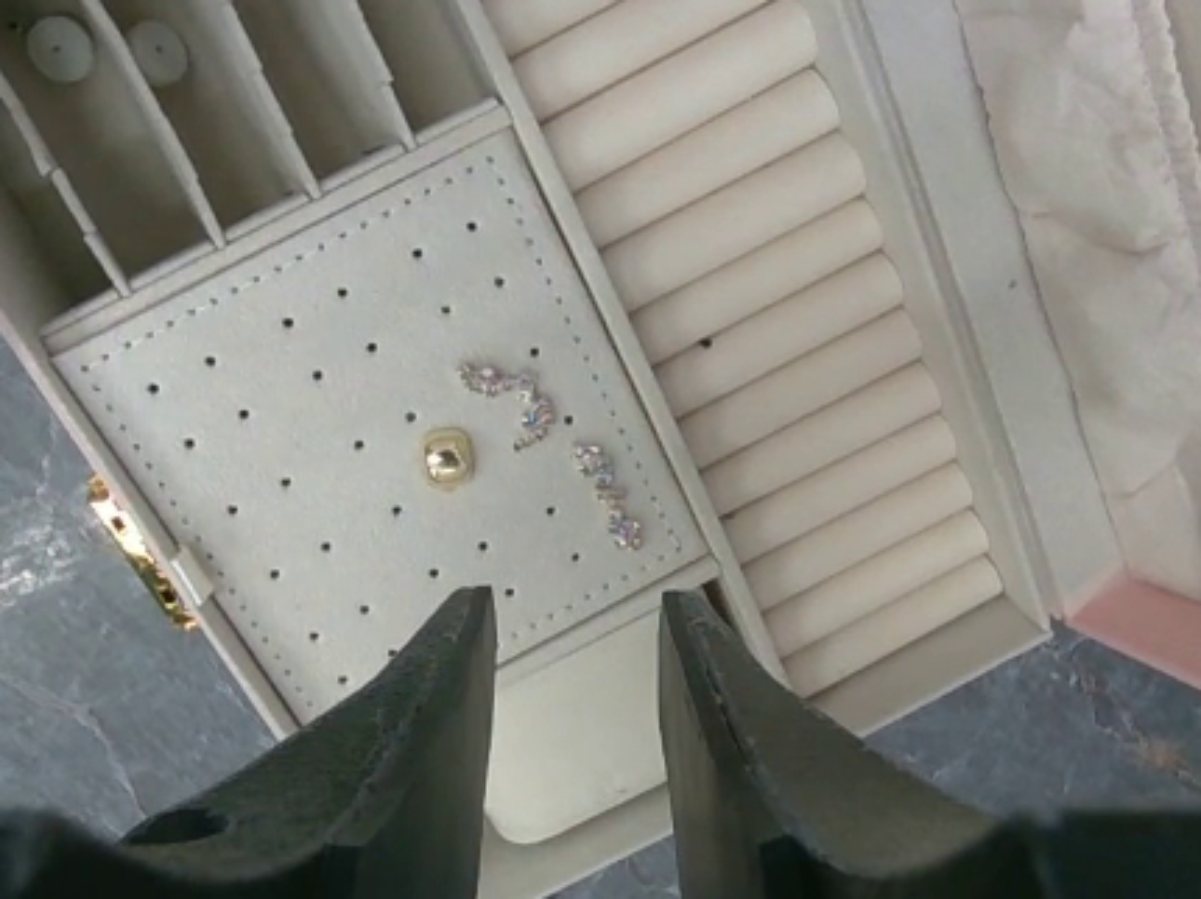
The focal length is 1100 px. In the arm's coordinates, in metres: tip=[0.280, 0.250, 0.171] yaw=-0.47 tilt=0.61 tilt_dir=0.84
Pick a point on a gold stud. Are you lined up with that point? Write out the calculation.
Gold stud: pixel (448, 445)
Spot straight below the gripper: (507, 452)
Offset right in the picture ≈ -0.013 m
Offset up in the picture ≈ 0.003 m
Picture right, in the arm's axes = (cos(yaw), sin(yaw)) = (cos(-0.47), sin(-0.47)) = (0.892, -0.453)
Picture up, in the arm's axes = (-sin(yaw), cos(yaw)) = (0.453, 0.892)
Move = offset right × picture right + offset up × picture up = -0.013 × (0.892, -0.453) + 0.003 × (0.453, 0.892) = (-0.010, 0.009) m
New position = tip + move = (0.280, 0.250) + (-0.010, 0.009) = (0.270, 0.259) m
Length of the move = √((-0.010)² + 0.009²) = 0.013 m
Lined up (within 0.02 m)? 0.013 < 0.02, so yes
